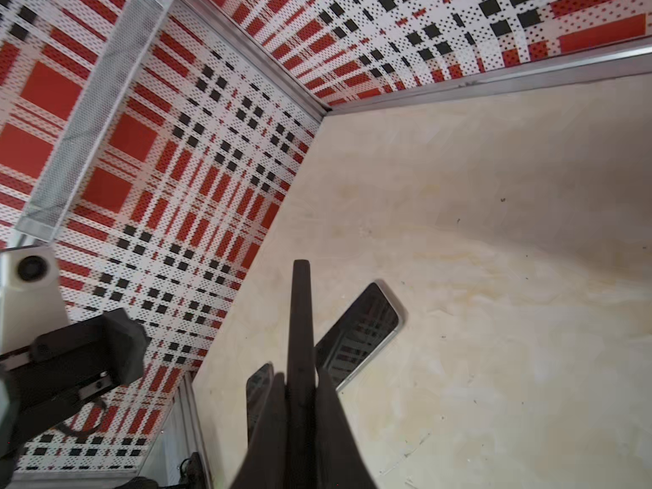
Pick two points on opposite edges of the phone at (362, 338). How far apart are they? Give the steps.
True size: about 7.0 cm
Endpoints: (340, 318), (377, 352)
Size in the image = sqrt((377 - 340)^2 + (352 - 318)^2) = 50 px
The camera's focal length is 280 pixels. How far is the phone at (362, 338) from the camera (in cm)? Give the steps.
Distance = focal length * true size / size in the image = 280 * 7.0 / 50 = 39.2 cm
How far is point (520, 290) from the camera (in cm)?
26.4
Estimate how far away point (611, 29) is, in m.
0.30
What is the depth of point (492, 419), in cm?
24.3
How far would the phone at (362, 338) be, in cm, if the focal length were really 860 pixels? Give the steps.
Distance = focal length * true size / size in the image = 860 * 7.0 / 50 = 120.4 cm
